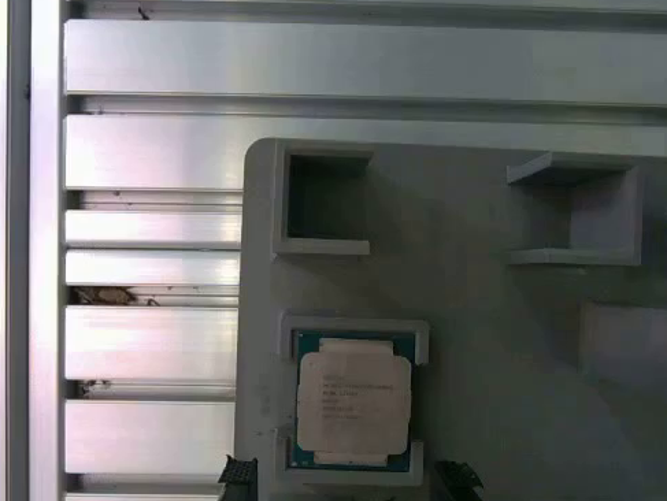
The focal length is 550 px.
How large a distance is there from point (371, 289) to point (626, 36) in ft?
0.504

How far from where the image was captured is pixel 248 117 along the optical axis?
227mm

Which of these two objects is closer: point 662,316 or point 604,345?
point 662,316

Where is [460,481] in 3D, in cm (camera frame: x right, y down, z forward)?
(3.2, 5.8, 13.5)

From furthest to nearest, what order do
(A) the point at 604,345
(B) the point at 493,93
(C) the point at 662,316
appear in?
(B) the point at 493,93 > (A) the point at 604,345 > (C) the point at 662,316

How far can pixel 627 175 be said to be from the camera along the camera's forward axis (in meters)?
0.191

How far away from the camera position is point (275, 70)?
0.228 m

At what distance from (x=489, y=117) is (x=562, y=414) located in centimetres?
12.8

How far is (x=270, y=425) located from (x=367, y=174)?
109 millimetres

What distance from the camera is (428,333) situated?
21.1cm

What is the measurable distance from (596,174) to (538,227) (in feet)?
0.108

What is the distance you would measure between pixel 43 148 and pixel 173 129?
5.5 centimetres

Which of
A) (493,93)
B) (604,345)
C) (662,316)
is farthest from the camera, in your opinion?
(493,93)

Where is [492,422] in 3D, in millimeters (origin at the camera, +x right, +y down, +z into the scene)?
(65, 71, 223)

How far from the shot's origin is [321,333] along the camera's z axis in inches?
8.23

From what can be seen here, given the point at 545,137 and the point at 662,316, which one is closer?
the point at 662,316

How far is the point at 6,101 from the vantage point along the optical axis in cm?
22.1

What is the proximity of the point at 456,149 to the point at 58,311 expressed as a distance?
7.01 inches

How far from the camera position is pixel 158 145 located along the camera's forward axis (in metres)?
0.225

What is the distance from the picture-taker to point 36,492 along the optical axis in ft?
0.714

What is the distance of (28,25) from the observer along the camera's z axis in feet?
0.738

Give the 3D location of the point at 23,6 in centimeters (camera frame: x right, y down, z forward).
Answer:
(-13.0, -10.3, 22.5)

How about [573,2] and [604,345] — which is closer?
[604,345]
